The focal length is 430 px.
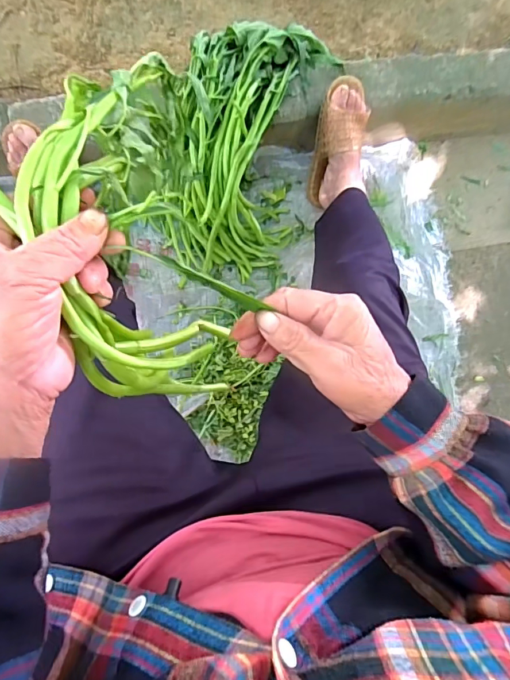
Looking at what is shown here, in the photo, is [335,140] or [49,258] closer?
[49,258]

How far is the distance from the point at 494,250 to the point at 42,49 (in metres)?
1.034

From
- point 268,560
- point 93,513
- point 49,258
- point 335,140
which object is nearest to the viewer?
point 49,258

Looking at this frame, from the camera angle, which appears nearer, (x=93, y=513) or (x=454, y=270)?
(x=93, y=513)

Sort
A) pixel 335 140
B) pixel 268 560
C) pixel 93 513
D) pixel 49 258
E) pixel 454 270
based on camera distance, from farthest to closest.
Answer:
pixel 454 270, pixel 335 140, pixel 93 513, pixel 268 560, pixel 49 258

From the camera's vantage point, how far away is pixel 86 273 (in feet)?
0.784

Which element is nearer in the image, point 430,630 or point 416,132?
point 430,630

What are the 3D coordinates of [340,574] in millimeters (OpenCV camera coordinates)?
(51, 139, 257)

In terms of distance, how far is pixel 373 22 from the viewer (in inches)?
37.48

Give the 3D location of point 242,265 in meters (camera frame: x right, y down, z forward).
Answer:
(-0.025, -0.144, 0.838)

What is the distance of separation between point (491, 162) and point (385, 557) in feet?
3.154

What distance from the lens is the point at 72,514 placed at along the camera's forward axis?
35.8 centimetres

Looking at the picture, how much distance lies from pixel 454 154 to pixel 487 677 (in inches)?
39.07

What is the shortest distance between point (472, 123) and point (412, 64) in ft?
0.663

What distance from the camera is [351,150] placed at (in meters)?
0.789

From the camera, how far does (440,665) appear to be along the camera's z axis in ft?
0.645

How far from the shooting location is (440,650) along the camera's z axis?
206mm

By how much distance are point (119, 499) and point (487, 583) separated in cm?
28.7

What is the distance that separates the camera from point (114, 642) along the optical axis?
263 millimetres

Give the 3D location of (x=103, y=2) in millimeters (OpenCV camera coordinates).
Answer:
(-319, -709, 907)

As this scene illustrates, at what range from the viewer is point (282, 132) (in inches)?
32.08

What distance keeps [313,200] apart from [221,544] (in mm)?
721

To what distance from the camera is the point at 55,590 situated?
0.338 m
